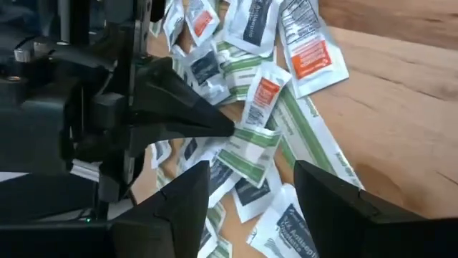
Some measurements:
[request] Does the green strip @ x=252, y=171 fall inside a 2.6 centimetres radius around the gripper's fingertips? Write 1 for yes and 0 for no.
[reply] 0
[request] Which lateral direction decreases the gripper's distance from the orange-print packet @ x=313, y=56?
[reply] right
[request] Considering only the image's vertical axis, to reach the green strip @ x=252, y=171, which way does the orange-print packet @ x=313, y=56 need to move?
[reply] down
